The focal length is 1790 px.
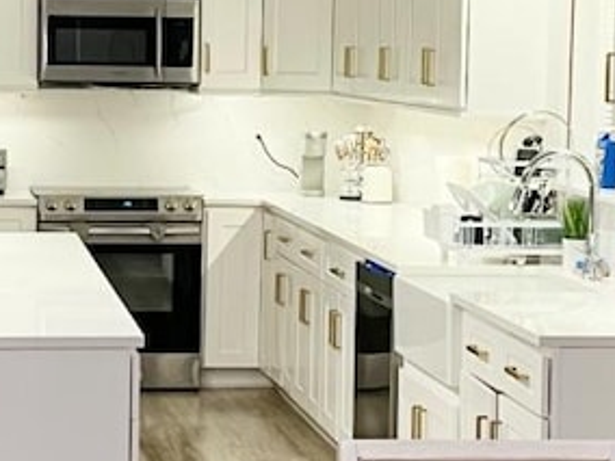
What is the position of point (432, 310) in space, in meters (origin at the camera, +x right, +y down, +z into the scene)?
(0.36, 0.24, 5.31)

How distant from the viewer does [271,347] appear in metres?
8.10

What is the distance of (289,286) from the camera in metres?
7.77

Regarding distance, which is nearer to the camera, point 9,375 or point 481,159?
point 9,375

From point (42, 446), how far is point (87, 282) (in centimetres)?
112

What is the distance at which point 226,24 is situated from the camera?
27.3 feet

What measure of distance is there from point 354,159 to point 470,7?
80.1 inches

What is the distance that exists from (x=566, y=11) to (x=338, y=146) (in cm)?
227

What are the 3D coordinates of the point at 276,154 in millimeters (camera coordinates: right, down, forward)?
(-154, -371, 8769)

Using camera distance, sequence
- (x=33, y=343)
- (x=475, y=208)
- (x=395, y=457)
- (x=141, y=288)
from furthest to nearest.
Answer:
(x=141, y=288) > (x=475, y=208) > (x=33, y=343) > (x=395, y=457)

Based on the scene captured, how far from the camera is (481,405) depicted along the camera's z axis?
484 centimetres

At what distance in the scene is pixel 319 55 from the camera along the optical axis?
27.2 ft

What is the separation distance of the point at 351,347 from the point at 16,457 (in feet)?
8.36

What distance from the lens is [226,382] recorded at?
8396 millimetres

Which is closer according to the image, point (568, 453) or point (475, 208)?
point (568, 453)

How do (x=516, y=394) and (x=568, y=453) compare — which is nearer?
(x=568, y=453)

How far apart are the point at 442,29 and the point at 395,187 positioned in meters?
1.65

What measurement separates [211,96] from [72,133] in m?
0.69

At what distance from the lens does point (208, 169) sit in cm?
870

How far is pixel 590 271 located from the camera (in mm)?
5425

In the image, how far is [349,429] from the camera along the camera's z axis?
6.67 meters

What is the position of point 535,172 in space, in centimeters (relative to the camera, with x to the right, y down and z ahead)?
(78, -20, 620)

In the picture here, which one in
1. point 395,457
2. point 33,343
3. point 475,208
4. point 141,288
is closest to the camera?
point 395,457
